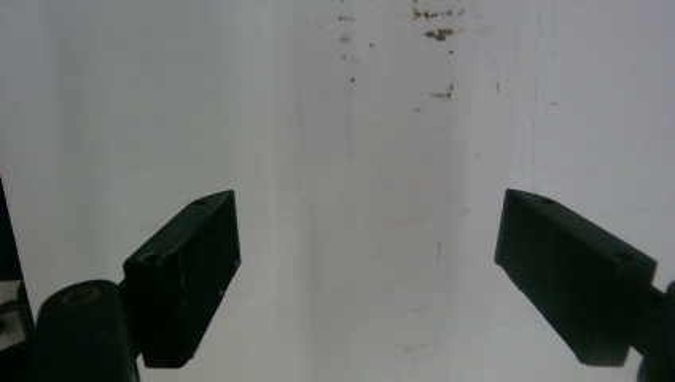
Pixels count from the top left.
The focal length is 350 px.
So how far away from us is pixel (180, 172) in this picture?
19 centimetres

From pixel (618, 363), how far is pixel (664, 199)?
24 centimetres

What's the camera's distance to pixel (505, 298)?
23 centimetres

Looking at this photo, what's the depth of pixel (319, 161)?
20 centimetres

